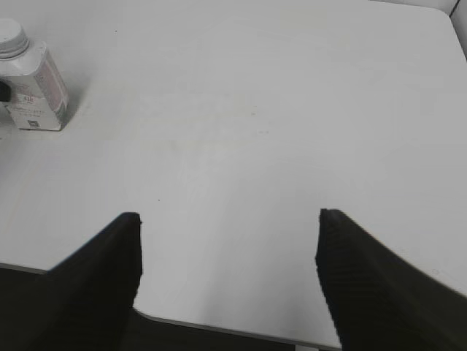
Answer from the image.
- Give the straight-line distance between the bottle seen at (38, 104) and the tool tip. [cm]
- Estimated at 37.3 cm.
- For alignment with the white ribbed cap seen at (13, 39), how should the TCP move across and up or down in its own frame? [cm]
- The gripper should go 20.6 cm left and 3.7 cm up.
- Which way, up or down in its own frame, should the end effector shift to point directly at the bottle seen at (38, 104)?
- In the gripper's frame, pointing straight at the bottle seen at (38, 104) requires the gripper to move down.
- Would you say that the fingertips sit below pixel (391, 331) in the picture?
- No.
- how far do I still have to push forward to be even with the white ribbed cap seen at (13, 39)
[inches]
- I'd say 10.7 in.
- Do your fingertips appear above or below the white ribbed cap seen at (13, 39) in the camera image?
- In the camera image, the fingertips are below the white ribbed cap seen at (13, 39).
